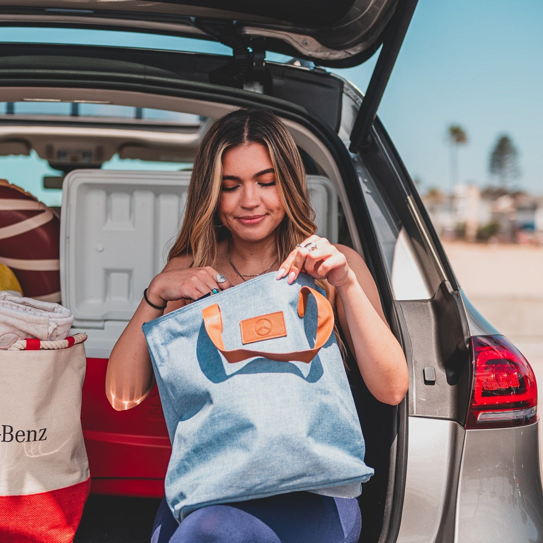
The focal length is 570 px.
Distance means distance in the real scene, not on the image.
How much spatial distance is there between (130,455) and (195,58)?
1253mm

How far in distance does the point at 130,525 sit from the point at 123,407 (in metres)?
0.60

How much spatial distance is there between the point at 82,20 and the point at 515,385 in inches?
63.7

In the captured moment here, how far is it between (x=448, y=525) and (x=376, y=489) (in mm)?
200

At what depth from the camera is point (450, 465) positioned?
1.22 m

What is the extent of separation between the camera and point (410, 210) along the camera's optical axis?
61.4 inches

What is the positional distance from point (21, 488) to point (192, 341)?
0.61 m

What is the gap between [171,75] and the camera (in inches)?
70.1

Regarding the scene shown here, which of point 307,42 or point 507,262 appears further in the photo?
point 507,262

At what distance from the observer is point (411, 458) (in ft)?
4.05

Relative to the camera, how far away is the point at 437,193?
6016cm

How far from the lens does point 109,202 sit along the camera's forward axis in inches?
80.4

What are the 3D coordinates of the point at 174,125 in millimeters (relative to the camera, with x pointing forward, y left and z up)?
(3311, 559, 845)

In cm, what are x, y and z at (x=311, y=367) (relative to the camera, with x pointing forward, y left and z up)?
(113, -8, -19)

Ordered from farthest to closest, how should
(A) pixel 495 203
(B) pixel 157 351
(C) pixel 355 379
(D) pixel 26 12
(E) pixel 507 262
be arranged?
1. (A) pixel 495 203
2. (E) pixel 507 262
3. (D) pixel 26 12
4. (C) pixel 355 379
5. (B) pixel 157 351

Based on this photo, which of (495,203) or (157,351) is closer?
(157,351)

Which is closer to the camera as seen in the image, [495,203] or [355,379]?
[355,379]

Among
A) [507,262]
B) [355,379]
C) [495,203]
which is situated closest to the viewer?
[355,379]

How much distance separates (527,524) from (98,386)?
118 centimetres

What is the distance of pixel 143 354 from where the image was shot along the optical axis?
4.58 feet

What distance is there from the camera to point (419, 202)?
1574 millimetres

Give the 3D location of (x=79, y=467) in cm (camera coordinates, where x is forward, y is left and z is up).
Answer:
(146, 49, -50)

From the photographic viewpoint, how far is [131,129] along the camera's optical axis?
325 centimetres
